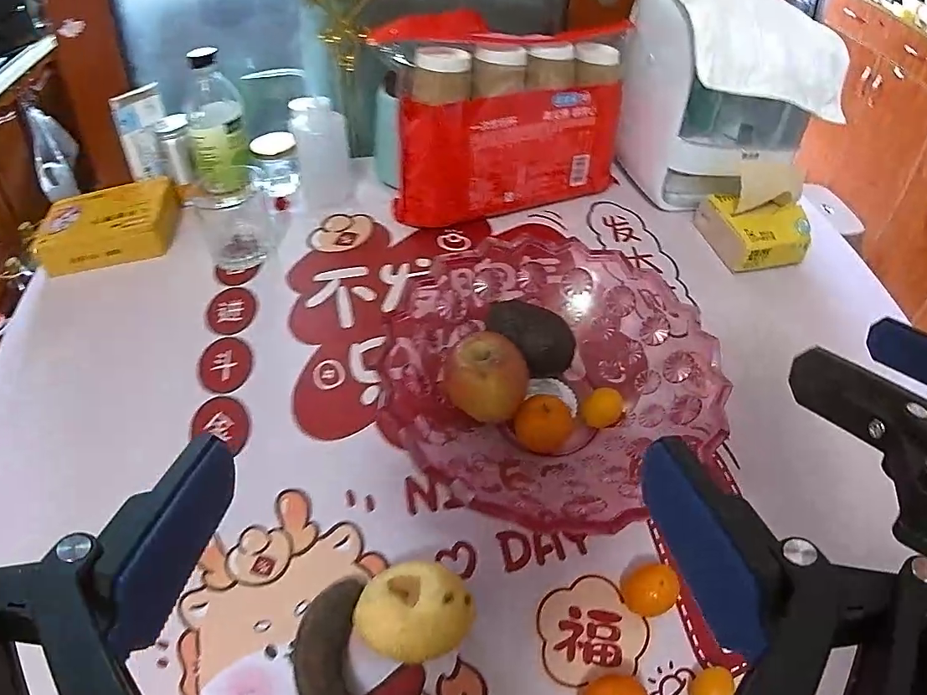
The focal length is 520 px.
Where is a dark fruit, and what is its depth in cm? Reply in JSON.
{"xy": [534, 329], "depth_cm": 40.8}
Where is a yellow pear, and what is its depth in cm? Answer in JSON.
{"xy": [414, 612], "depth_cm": 25.3}
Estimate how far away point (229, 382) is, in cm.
42.9
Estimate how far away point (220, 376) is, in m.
0.432
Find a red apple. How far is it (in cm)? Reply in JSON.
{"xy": [483, 378], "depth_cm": 36.0}
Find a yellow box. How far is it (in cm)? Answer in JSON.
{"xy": [125, 223], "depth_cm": 51.3}
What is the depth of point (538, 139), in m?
0.540
